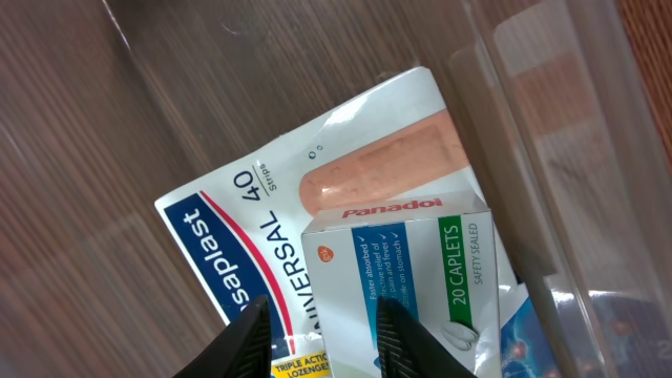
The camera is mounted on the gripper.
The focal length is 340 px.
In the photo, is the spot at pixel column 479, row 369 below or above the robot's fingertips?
The spot at pixel column 479, row 369 appears below the robot's fingertips in the photo.

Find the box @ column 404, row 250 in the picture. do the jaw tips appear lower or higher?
The jaw tips are lower in the picture.

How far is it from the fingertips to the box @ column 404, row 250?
Around 1.1 inches to the box @ column 404, row 250.

